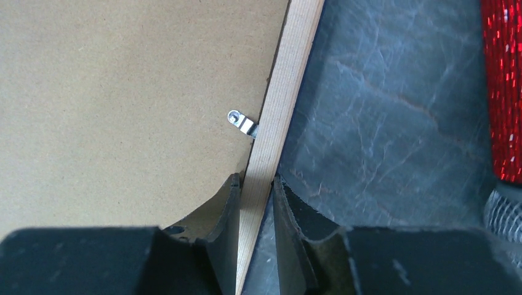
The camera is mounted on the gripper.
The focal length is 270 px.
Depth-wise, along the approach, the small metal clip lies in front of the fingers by 3 centimeters.
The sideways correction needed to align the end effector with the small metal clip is 1 centimeter to the left.
